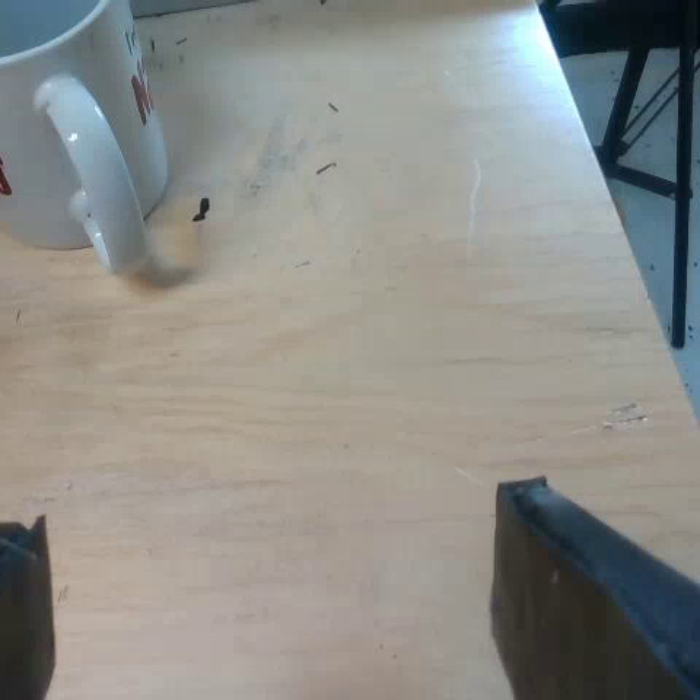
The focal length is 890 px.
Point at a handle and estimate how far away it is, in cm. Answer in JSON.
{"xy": [105, 204], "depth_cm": 30.2}
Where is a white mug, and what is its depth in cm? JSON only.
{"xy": [37, 86], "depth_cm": 29.7}
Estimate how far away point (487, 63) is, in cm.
40.4
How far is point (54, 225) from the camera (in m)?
0.360
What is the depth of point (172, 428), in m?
0.320
